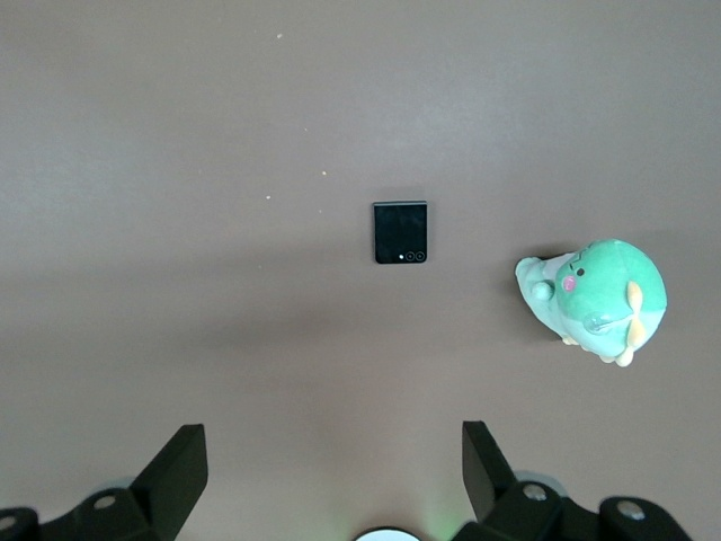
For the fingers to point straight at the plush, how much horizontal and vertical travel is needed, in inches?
Right: 9.9 in / up: 0.2 in.
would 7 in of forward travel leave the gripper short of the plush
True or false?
True.
